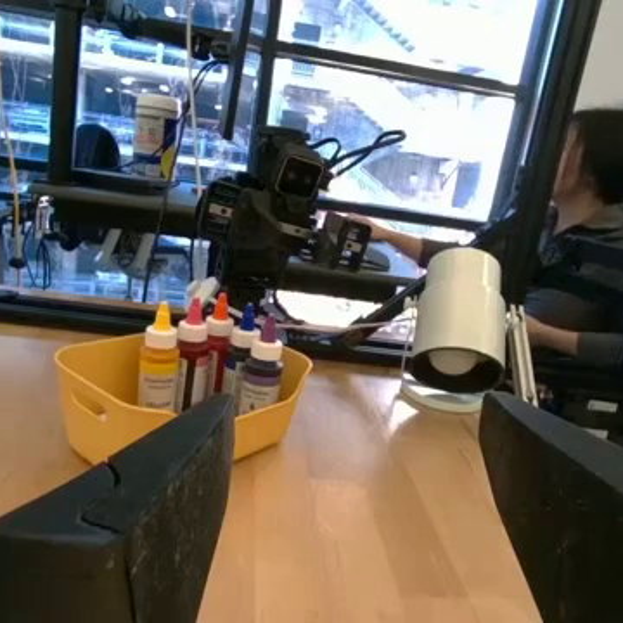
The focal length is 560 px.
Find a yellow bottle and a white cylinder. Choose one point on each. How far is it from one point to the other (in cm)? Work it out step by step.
Yellow bottle: pixel (158, 369), depth: about 48.2 cm
White cylinder: pixel (457, 364), depth: about 64.1 cm
Gap in the image plane: about 30.3 cm
Depth gap = 64.1 - 48.2 = 15.9 cm
Distance = sqrt(gap in the image plane^2 + depth gap^2) = sqrt(30.3^2 + 15.9^2) = 34.2 cm
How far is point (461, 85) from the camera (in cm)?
317.9
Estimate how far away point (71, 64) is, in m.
1.024
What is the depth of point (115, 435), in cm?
40.0
